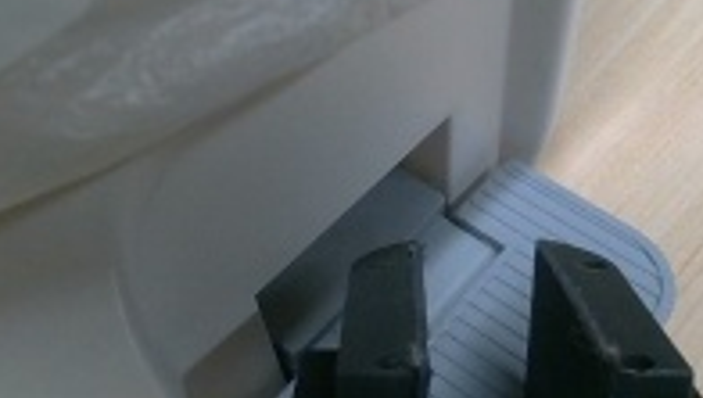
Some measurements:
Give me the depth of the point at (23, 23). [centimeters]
4 cm.
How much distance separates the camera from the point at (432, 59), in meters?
0.10 m.
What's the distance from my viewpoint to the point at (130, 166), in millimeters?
63 mm.
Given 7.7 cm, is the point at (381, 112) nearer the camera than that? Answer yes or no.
No.
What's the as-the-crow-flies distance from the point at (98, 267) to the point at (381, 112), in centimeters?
4 cm.
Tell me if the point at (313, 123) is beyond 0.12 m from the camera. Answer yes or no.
No.
